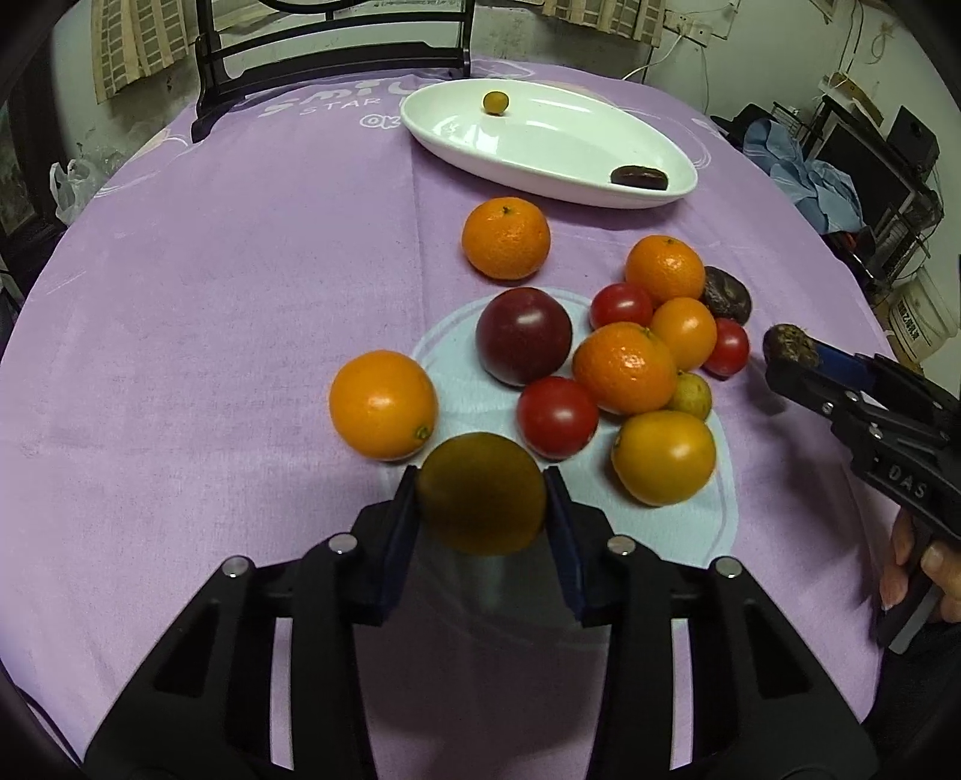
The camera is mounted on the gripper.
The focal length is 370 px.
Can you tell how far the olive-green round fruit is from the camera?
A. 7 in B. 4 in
B
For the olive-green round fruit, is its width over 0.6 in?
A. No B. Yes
B
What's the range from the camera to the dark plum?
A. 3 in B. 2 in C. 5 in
C
